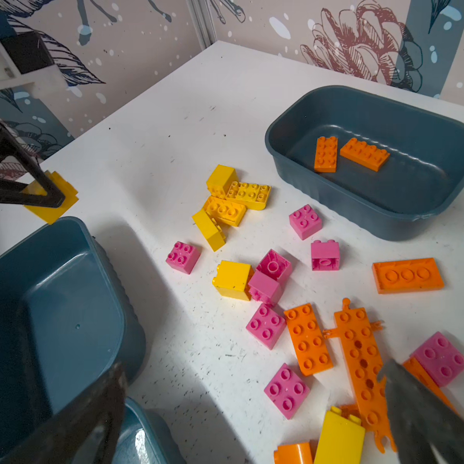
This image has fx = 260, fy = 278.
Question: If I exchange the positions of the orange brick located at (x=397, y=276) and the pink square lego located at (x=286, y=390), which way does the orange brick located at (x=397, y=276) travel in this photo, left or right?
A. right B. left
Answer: B

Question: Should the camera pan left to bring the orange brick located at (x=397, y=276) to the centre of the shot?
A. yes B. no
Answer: B

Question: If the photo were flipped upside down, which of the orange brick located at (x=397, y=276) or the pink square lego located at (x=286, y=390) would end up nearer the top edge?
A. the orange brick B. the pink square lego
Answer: B

